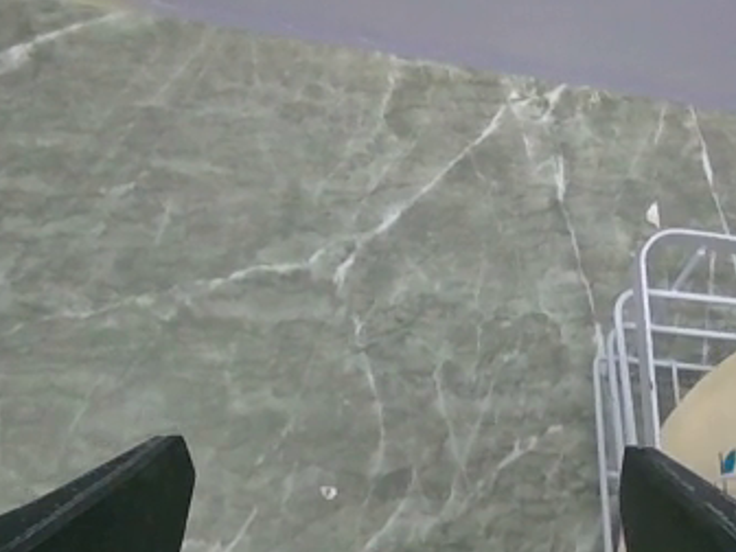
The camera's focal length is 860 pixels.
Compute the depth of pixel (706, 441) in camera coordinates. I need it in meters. Approximately 0.371 m
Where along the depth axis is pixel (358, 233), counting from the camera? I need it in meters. Approximately 0.468 m
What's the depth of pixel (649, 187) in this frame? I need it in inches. Approximately 20.1 in
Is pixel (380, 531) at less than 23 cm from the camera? No
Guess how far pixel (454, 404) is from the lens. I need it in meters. Approximately 0.426 m
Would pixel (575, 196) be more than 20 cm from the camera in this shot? Yes
